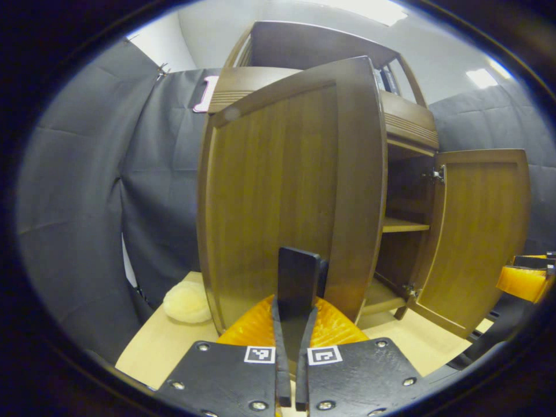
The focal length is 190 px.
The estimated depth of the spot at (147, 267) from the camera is 62.8 cm.
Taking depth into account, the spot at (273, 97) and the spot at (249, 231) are 14.1 cm apart.
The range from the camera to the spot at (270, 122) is 14.5 cm.
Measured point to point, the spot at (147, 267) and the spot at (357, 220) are 86.3 cm apart.
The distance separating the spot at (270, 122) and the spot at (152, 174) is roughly 69.9 cm.
